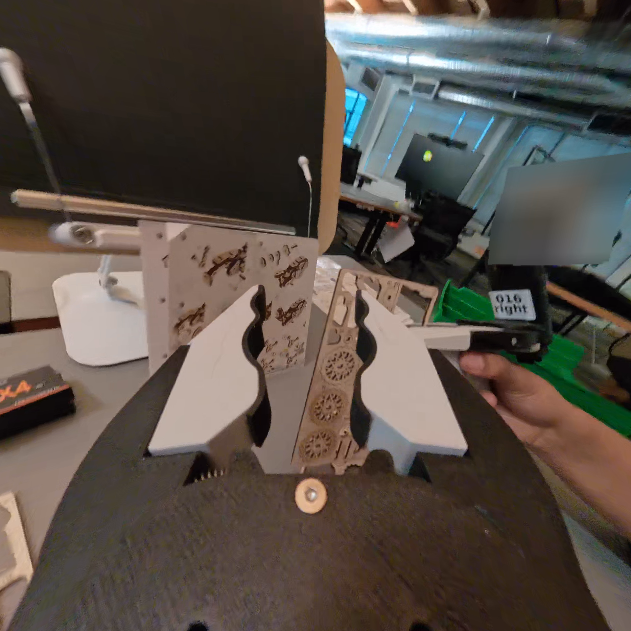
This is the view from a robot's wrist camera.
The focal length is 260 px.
What's the range from the camera to the spot at pixel [594, 582]?
A) 25 cm
B) 43 cm
Answer: A)
Is the spot at pixel [99, 90] out past 35 cm from the camera?
A) Yes
B) No
Answer: B)
Please determine how far apart the spot at pixel [630, 250] and the spot at pixel [252, 414] are.
A) 445 cm
B) 731 cm
Answer: B)
